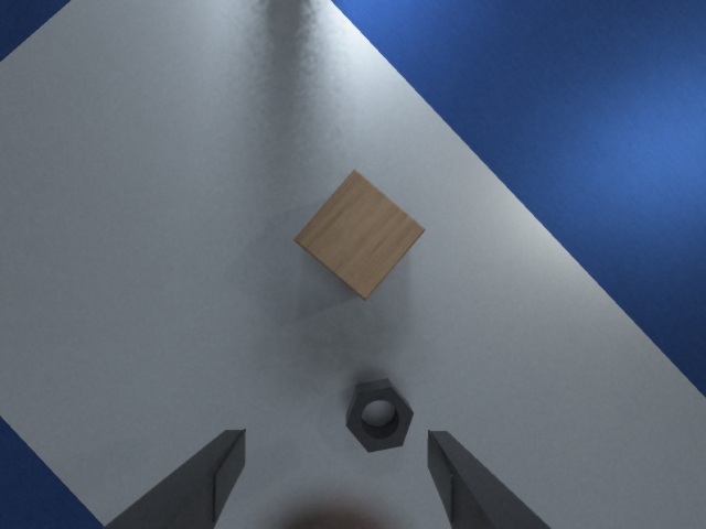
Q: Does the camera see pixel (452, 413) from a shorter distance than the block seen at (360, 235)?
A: nope
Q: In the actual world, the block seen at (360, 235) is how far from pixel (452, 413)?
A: 4.8 inches
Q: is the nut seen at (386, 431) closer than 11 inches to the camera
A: yep
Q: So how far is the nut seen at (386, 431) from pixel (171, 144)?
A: 8.0 inches
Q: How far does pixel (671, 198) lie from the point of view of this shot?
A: 9.0 inches
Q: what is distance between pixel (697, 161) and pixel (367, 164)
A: 7.9 inches
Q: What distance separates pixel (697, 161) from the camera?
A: 9.0 inches
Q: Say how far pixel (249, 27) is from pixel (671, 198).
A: 10.7 inches
